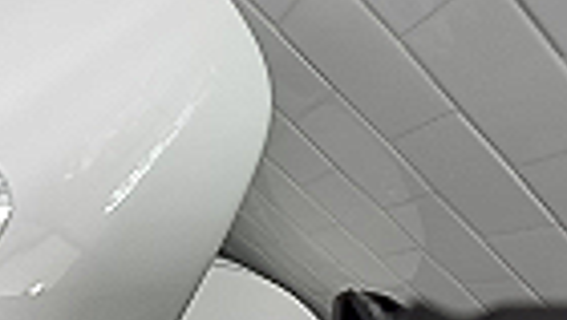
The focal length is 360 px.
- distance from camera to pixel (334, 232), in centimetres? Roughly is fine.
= 48
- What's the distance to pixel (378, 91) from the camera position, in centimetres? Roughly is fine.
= 30
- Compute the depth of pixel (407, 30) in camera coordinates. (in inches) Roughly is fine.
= 10
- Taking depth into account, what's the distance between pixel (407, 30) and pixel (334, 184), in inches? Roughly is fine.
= 8
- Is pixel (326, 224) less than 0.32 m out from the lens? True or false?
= False.
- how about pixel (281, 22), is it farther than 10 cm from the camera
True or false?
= True.
